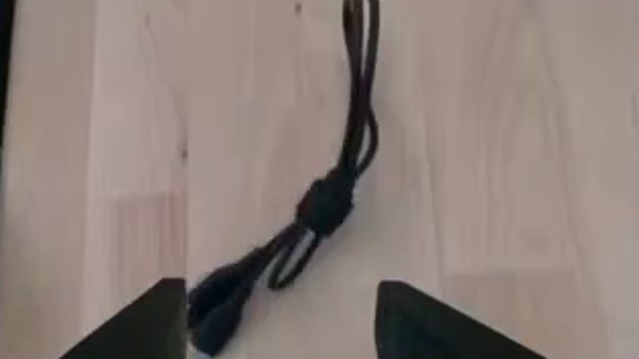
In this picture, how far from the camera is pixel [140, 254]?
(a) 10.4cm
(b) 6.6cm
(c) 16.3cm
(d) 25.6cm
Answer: (d) 25.6cm
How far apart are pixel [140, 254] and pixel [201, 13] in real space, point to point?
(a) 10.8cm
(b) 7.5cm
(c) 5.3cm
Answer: (a) 10.8cm
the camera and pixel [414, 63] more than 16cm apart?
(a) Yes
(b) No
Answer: (a) Yes
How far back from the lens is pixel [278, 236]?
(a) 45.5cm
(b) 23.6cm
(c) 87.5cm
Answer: (b) 23.6cm
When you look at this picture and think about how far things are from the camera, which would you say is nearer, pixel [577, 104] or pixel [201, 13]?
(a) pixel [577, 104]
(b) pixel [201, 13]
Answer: (a) pixel [577, 104]
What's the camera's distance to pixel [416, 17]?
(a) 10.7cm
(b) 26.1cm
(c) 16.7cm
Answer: (b) 26.1cm
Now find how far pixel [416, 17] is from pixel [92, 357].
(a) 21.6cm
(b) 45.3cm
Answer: (a) 21.6cm
